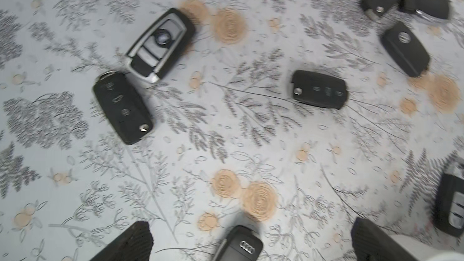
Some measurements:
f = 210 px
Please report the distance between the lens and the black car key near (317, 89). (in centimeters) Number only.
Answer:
22.6
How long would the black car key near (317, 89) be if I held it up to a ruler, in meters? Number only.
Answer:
0.064
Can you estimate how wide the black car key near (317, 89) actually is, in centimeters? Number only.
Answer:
3.3
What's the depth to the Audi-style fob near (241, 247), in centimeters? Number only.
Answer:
19.6
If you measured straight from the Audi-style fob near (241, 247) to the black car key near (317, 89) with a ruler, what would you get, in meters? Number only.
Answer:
0.165
